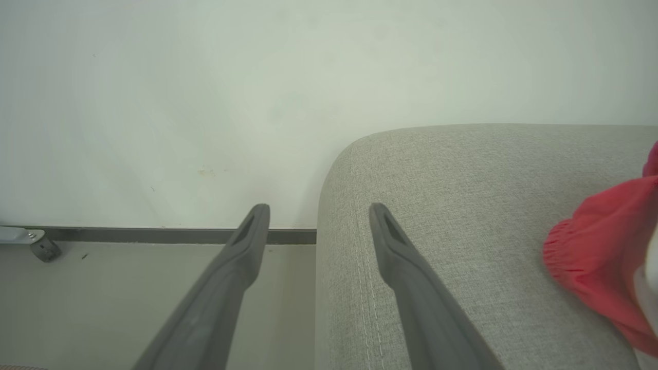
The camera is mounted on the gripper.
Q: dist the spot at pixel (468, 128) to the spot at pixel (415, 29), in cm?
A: Close to 14.6 centimeters.
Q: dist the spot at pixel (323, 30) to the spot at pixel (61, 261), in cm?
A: Close to 79.3 centimeters.
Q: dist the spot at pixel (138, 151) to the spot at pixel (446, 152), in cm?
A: Close to 52.3 centimeters.
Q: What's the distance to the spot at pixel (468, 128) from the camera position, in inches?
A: I'd say 12.6 inches.
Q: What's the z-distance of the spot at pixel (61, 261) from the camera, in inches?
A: 23.3 inches, roughly.
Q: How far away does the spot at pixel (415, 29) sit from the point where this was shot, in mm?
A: That's 320 millimeters.
